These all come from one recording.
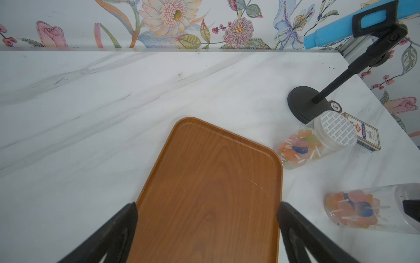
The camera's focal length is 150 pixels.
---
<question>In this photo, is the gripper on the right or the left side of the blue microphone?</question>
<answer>left</answer>
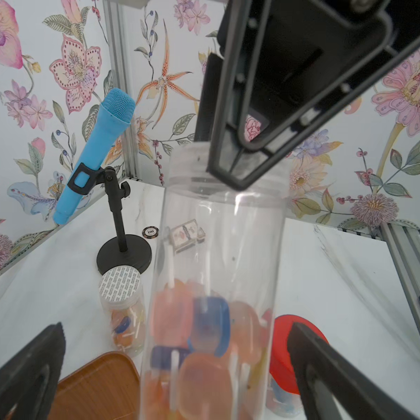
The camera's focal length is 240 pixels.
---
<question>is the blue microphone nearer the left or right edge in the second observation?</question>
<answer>left</answer>
